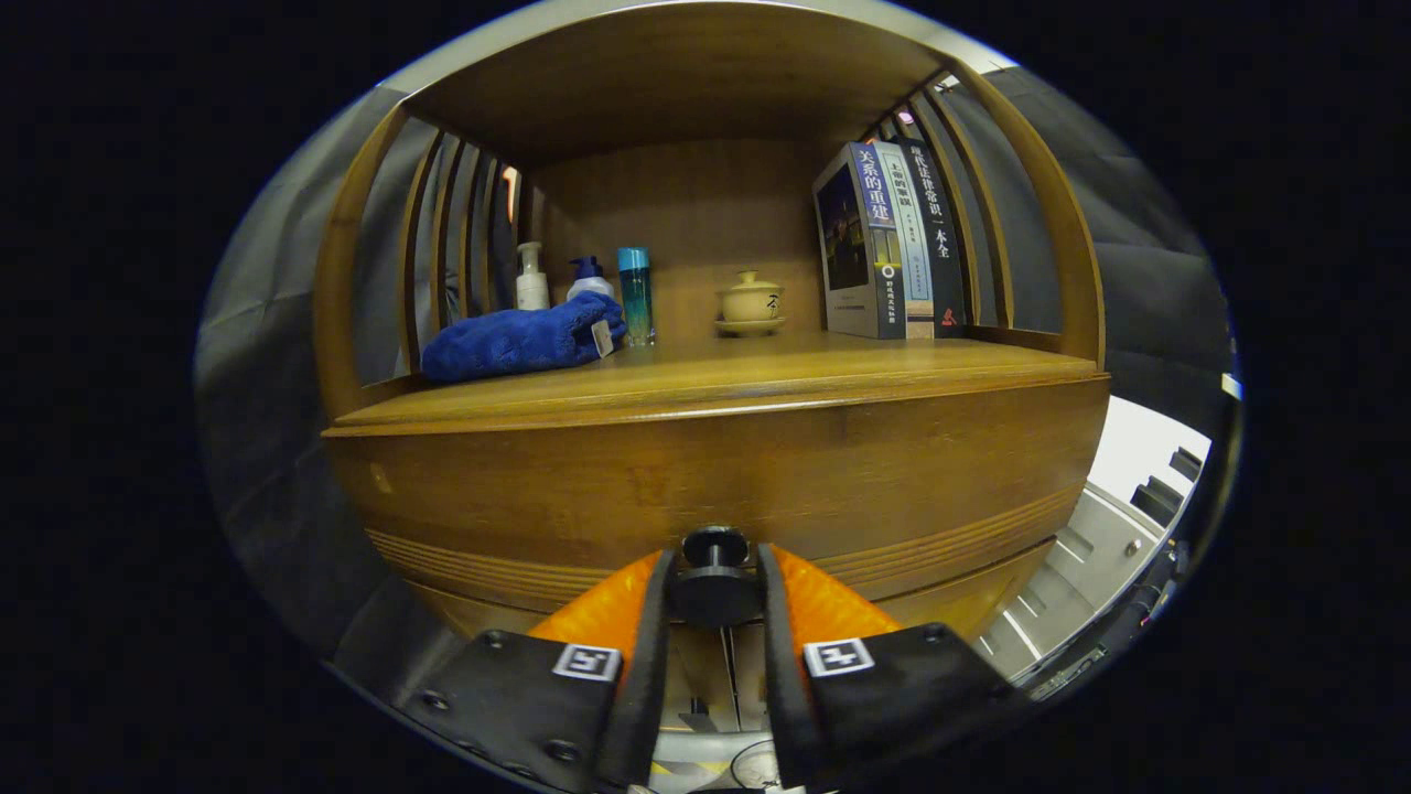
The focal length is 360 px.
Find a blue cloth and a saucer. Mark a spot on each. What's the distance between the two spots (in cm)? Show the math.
Blue cloth: at (507, 343), depth ≈ 24.7 cm
Saucer: at (756, 326), depth ≈ 39.4 cm
Difference across the image ≈ 21.6 cm
Depth difference = 39.4 - 24.7 = 14.7 cm
Total distance = √(difference across the image² + depth difference²) = √(21.6² + 14.7²) = 26.1 cm
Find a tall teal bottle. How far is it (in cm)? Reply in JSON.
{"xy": [634, 274], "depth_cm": 40.7}
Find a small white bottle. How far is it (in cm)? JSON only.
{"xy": [531, 285], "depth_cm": 41.3}
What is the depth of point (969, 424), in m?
0.139
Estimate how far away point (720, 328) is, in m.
0.417
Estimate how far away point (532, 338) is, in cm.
24.7
